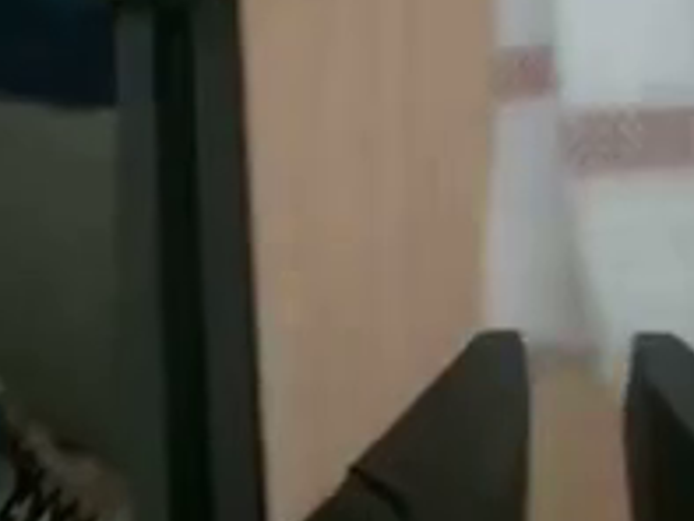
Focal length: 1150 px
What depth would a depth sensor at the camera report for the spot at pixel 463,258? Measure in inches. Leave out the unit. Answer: 5.5
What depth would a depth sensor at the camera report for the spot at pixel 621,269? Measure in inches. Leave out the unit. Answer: 5.2
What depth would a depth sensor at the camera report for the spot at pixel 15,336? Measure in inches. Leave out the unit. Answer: 42.4
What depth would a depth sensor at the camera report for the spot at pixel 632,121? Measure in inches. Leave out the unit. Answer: 5.2
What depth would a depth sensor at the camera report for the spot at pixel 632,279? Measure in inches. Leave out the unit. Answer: 5.2
